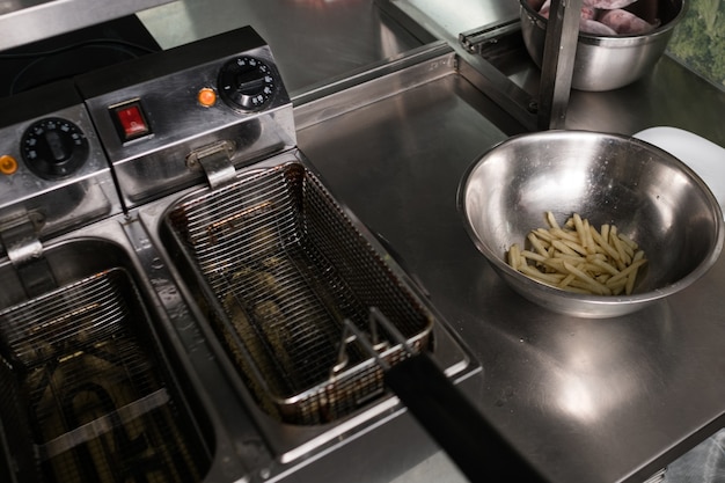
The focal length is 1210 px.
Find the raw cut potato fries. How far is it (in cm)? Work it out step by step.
Pixel: (579, 257)
Edge pixels: (509, 249), (643, 264)
Size in the image = √((643 − 509)² + (264 − 249)²) = 135 px
Actual size ≈ 12.8 cm
Depth = focal length × actual size / size in the image = 1210 × 12.8 / 135 = 114.7 cm
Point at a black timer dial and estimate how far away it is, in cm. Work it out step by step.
Pixel: (53, 148)
Edge pixels: (21, 146), (87, 149)
Size in the image = √((87 − 21)² + (149 − 146)²) = 66 px
Actual size ≈ 5.8 cm
Depth = focal length × actual size / size in the image = 1210 × 5.8 / 66 = 106.3 cm
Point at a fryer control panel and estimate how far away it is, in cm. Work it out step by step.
Pixel: (188, 111)
Edge pixels: (100, 137), (283, 83)
Size in the image = √((283 − 100)² + (137 − 83)²) = 191 px
Actual size ≈ 17.4 cm
Depth = focal length × actual size / size in the image = 1210 × 17.4 / 191 = 110.2 cm
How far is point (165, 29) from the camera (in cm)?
141.9
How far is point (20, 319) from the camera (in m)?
1.083
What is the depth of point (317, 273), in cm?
115.3
